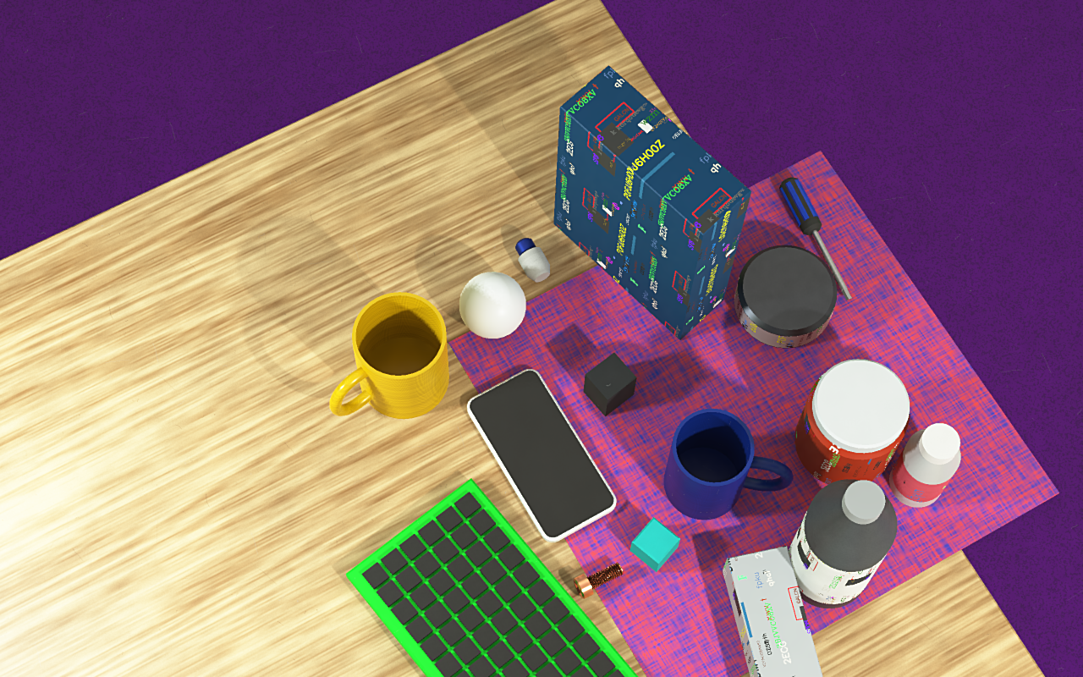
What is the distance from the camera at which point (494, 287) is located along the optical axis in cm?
164.1

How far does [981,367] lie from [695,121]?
512 mm

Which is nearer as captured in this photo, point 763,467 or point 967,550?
point 763,467

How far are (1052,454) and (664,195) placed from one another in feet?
3.891

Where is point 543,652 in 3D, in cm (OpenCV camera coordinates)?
(0.2, 25.0, 156.7)

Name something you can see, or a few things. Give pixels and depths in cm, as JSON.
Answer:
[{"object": "bottle", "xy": [926, 465], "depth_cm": 155.9}, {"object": "bolt", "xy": [596, 580], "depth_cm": 159.0}]

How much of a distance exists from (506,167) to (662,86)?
1.003m

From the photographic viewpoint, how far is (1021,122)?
270.1 centimetres

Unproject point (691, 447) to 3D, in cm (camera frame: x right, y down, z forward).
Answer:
(12.6, 9.1, 164.1)

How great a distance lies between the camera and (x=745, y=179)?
2659 mm

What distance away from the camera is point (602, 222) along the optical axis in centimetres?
163.2

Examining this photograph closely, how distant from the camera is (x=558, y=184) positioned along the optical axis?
1.650 meters

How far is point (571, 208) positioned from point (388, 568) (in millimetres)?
341

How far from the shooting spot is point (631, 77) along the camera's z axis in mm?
1785

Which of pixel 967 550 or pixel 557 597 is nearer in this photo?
pixel 557 597

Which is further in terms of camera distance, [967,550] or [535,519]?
[967,550]

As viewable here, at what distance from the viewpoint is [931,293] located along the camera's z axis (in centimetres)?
260.0

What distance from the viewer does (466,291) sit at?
1650mm
